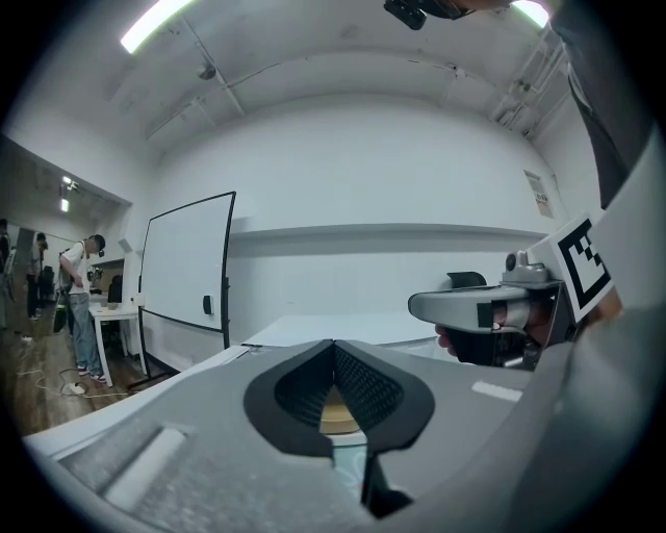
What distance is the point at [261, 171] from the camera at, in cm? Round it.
Approximately 114cm.

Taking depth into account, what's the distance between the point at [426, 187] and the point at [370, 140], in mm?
Roughly 610mm.

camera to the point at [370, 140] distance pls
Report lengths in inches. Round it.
I'd estimate 43in.

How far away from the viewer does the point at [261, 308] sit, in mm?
1127mm or so.

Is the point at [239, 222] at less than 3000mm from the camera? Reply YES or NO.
YES

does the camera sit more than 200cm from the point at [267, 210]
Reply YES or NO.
NO

